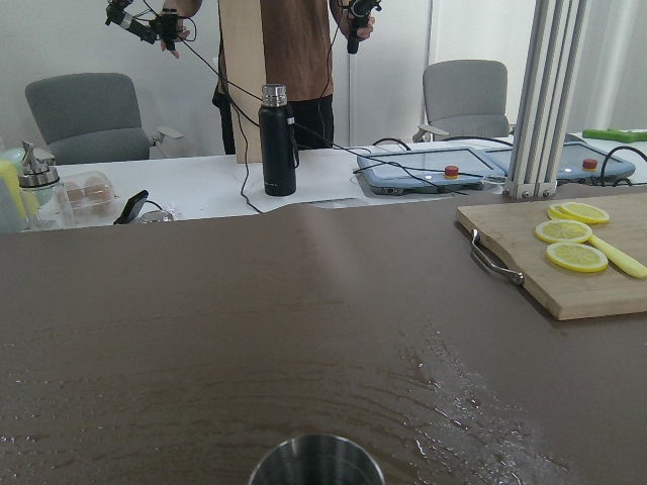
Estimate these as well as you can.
The spot at <618, 381> is how far from the spot at <297, 417>, in mm? Roughly is fine.
Answer:
Somewhere around 247 millimetres.
For this image, is the camera closer to the spot at <618, 260> or not, when compared with the spot at <297, 417>? Yes or no?
Answer:
no
I need to know which is nearer the camera, the spot at <277, 364> or the spot at <497, 215>.
Answer:
The spot at <277, 364> is the nearer one.
Camera-to-spot at <480, 369> range, in mm? Roughly is fine.
Answer:
It's roughly 377 millimetres from the lens.
Looking at this photo, what's the depth of the spot at <190, 405>, in mm? Roughly is fine.
Answer:
Approximately 349 millimetres.
